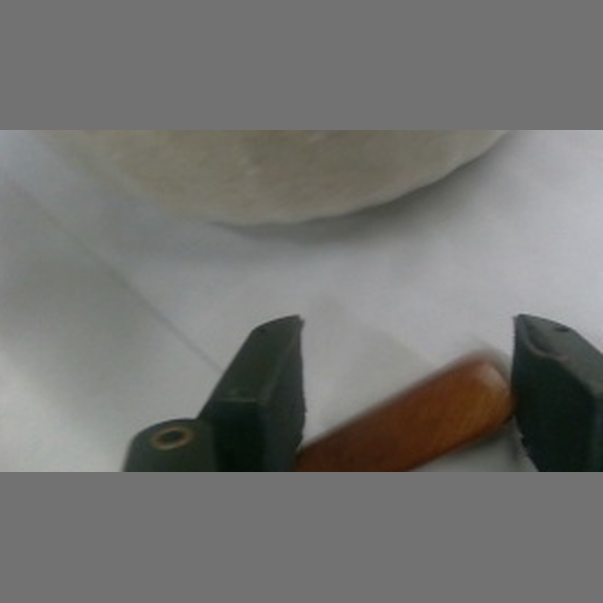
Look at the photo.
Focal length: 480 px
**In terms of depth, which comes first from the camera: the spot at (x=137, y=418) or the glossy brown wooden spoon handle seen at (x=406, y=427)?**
The glossy brown wooden spoon handle seen at (x=406, y=427).

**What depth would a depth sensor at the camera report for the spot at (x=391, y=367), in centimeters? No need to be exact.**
12 centimetres.

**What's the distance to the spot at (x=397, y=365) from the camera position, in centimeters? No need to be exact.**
12 centimetres.

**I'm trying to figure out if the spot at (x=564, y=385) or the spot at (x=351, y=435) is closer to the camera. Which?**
The spot at (x=564, y=385).

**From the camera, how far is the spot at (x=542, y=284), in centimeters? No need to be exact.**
11 centimetres.

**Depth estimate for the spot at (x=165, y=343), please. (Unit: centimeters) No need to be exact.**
14 centimetres.

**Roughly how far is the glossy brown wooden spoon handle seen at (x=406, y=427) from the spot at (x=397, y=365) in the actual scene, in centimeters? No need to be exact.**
2 centimetres.

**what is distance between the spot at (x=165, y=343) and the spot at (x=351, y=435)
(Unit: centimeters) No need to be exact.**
6 centimetres.

